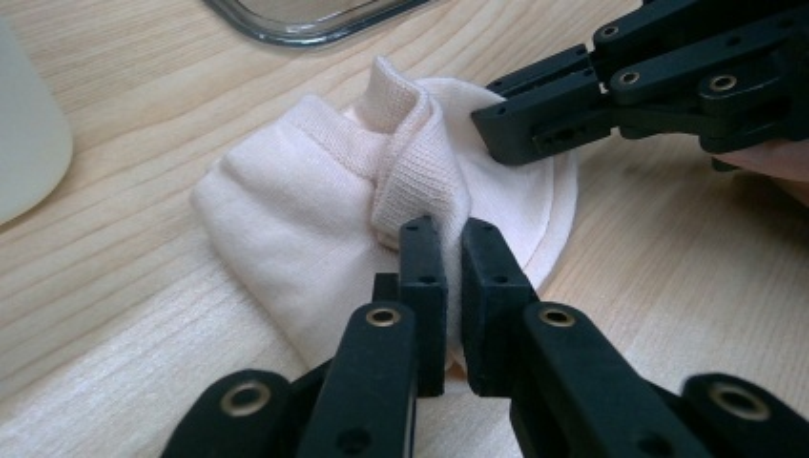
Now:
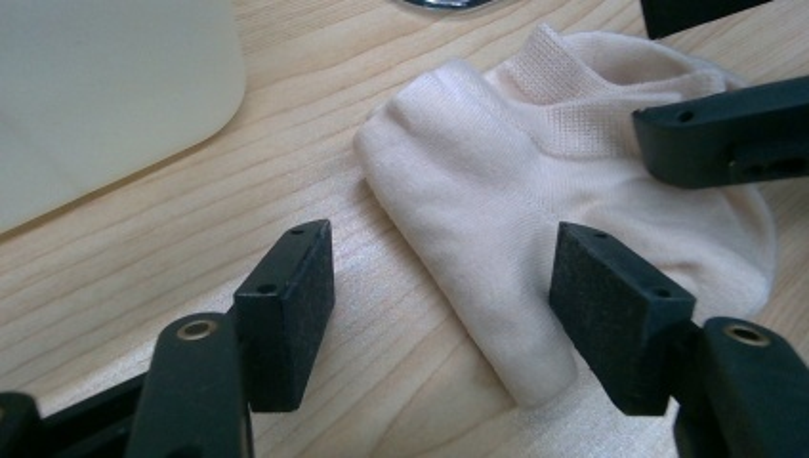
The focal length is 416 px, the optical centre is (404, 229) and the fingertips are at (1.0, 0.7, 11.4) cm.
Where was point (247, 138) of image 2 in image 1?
[80, 204]
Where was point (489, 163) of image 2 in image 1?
[329, 215]
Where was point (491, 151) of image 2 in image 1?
[330, 203]
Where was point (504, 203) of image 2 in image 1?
[347, 252]
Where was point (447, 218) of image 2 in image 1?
[289, 271]
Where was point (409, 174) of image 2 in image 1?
[248, 230]
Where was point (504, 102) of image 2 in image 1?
[351, 142]
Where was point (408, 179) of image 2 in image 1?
[248, 235]
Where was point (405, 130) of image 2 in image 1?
[241, 186]
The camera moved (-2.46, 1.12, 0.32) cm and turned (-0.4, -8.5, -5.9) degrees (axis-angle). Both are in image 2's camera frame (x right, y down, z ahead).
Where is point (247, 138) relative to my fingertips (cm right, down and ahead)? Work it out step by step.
Match in image 1: (80, 204)
Lens distortion: small
With the camera's turn undone = (80, 204) rotated by (0.4, 8.5, 5.9) degrees = (173, 176)
Shift in x = 173 - 247 = -74 px
Pixels from centre = 173 - 404 = -231 px
Depth = (focal length * move right - pixels from centre * move ahead) / shift = (416 * (-2.46) - (-231) * 0.32) / (-74) = (-1023.36 - (-73.92)) / (-74) = -949.44 / (-74) = 12.8 cm
Right of the camera = (x - centre x) * depth / focal length = (247 - 404) * 12.8 / 416 = -4.8 cm
Down from the camera = (y - centre y) * depth / focal length = (138 - 229) * 12.8 / 416 = -2.8 cm
Offset = (right, down, depth) - fingertips = (-4.8, -2.8, 12.8) - (1.0, 0.7, 11.4) = (-5.8, -3.5, 1.4) cm
Between the fingers? no
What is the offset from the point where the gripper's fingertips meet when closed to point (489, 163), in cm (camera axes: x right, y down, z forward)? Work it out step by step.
Match in image 1: (329, 215)
Lens distortion: small
With the camera's turn undone = (329, 215) rotated by (0.4, 8.5, 5.9) degrees = (393, 208)
Shift in x = 393 - 489 = -96 px
Pixels from centre = 393 - 404 = -11 px
Depth = (focal length * move right - pixels from centre * move ahead) / shift = (416 * (-2.46) - (-11) * 0.32) / (-96) = (-1023.36 - (-3.52)) / (-96) = -1019.84 / (-96) = 10.6 cm
Right of the camera = (x - centre x) * depth / focal length = (489 - 404) * 10.6 / 416 = 2.2 cm
Down from the camera = (y - centre y) * depth / focal length = (163 - 229) * 10.6 / 416 = -1.7 cm
Offset = (right, down, depth) - fingertips = (2.2, -1.7, 10.6) - (1.0, 0.7, 11.4) = (1.2, -2.4, -0.8) cm
Between the fingers? no
